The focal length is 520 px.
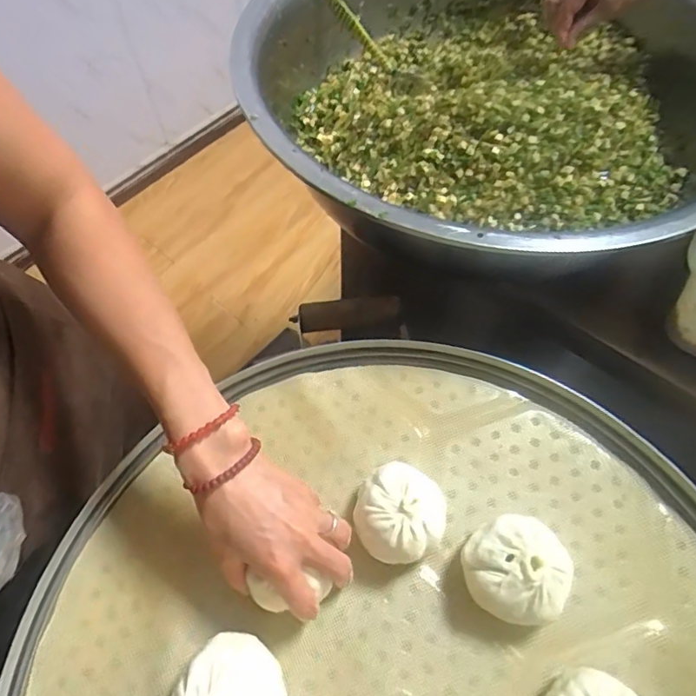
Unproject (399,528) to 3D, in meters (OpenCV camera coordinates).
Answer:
(0.035, 0.126, 0.386)

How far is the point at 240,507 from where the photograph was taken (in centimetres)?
34.7

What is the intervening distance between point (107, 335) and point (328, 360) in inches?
8.51

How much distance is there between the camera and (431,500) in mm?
402

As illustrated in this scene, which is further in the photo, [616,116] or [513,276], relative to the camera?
[616,116]

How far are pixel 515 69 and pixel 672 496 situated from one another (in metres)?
0.479

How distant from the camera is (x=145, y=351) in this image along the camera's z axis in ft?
1.104

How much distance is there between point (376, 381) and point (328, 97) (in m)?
0.414

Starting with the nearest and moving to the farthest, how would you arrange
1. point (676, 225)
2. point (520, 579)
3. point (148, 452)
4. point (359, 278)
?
point (520, 579) → point (676, 225) → point (148, 452) → point (359, 278)

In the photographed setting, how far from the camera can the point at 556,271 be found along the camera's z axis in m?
0.532

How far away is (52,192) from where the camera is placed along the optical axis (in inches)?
11.45

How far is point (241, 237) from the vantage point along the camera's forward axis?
1735 millimetres

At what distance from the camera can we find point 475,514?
446mm

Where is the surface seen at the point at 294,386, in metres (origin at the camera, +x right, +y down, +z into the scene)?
(-0.051, 0.033, 0.488)

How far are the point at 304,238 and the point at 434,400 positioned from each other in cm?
123.0

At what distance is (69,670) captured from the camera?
1.307ft

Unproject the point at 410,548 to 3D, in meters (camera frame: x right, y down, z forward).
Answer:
(0.043, 0.139, 0.387)

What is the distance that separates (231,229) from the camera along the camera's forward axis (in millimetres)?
1752

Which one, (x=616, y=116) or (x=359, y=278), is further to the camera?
(x=359, y=278)

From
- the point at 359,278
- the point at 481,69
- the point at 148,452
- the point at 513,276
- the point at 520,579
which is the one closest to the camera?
the point at 520,579

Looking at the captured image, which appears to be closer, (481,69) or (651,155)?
(651,155)

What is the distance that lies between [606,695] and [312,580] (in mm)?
196

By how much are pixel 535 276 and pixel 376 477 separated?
26.4 centimetres
